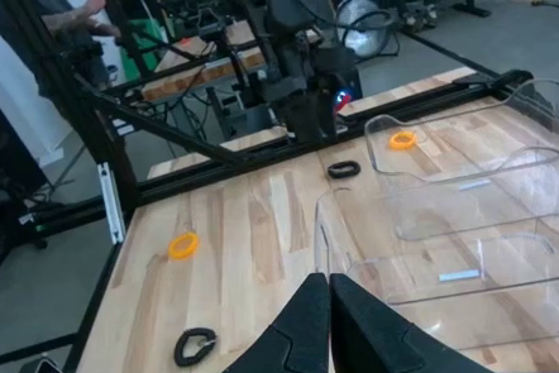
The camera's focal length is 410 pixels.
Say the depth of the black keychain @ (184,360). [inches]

18.1 inches from the camera.

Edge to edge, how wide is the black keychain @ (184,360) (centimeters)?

Approximately 5.2 centimeters.

